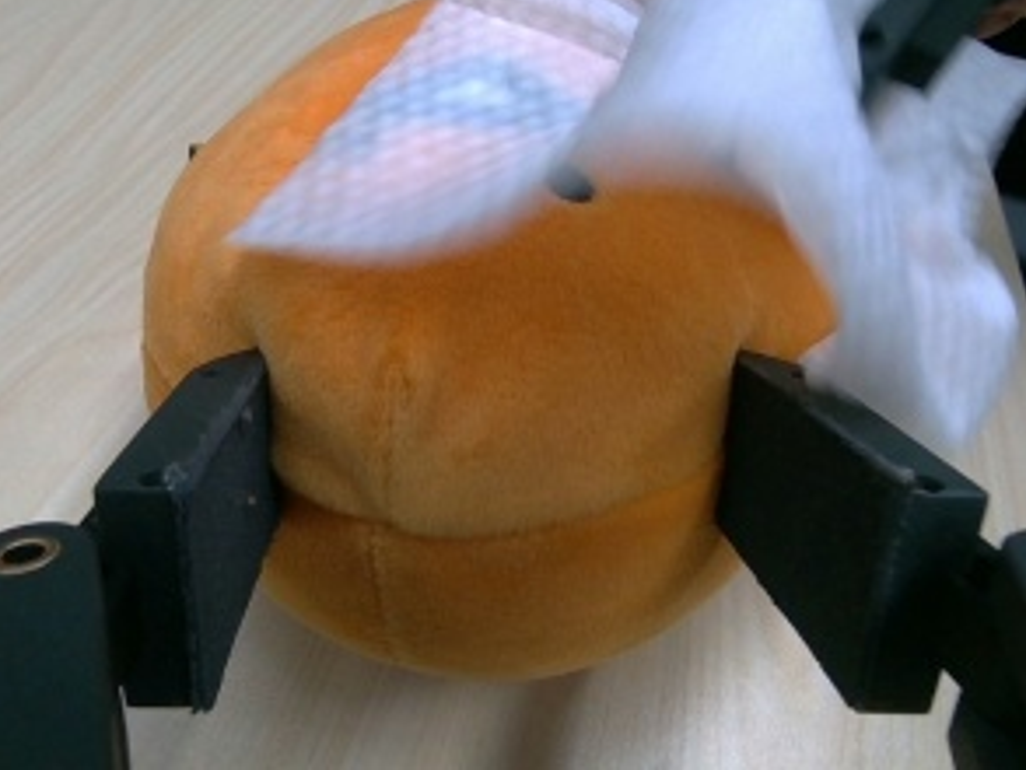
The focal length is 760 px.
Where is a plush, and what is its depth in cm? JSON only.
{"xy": [498, 376], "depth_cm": 8.4}
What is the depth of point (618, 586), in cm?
9.3
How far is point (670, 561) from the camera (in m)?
0.096
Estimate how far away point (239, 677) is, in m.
0.146
